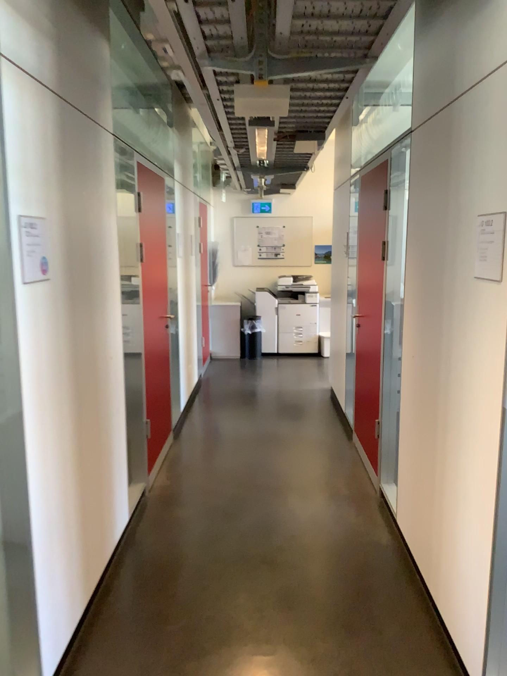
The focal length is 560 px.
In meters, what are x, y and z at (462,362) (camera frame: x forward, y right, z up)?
(2.10, 0.78, -0.12)

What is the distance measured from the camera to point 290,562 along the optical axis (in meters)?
2.85

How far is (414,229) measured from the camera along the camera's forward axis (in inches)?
107

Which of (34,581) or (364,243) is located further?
(364,243)

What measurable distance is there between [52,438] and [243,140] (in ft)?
8.22

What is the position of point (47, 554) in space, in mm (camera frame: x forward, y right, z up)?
(1950, -707, -773)

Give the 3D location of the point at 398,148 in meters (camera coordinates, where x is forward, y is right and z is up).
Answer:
(3.01, 0.78, 0.97)

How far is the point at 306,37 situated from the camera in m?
2.01

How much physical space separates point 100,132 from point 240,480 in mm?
2381

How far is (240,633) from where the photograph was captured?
92.6 inches

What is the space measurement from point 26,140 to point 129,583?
2025 mm

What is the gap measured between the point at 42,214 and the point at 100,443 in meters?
1.15

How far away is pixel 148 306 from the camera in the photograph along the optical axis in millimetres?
3504

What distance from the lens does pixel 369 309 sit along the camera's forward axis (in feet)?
12.0

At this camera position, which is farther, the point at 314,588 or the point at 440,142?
the point at 314,588

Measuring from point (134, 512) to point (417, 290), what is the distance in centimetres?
205

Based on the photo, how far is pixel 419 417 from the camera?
2676 mm

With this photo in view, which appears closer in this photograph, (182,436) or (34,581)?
(34,581)

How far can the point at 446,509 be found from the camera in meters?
2.26

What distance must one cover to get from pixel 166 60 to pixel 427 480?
2107 mm

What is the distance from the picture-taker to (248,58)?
2154 millimetres

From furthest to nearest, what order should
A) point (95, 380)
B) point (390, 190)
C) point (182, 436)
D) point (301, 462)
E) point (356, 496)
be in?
1. point (182, 436)
2. point (301, 462)
3. point (356, 496)
4. point (390, 190)
5. point (95, 380)

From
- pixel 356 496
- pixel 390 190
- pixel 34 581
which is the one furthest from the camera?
pixel 356 496
